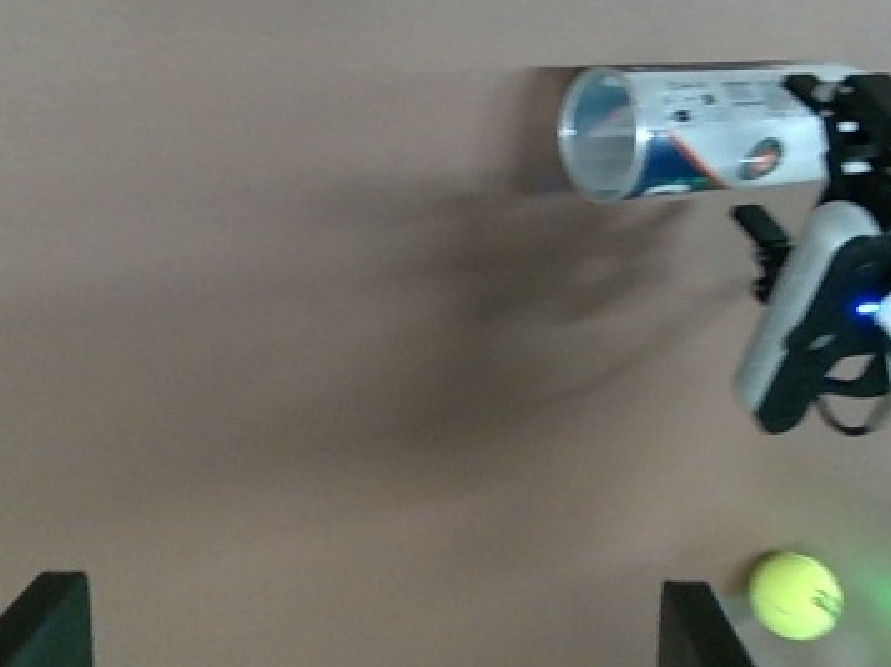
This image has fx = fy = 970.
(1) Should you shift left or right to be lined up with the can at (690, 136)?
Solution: right
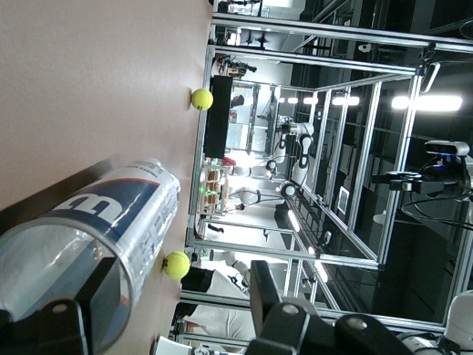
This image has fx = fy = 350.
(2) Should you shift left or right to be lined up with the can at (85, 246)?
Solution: left
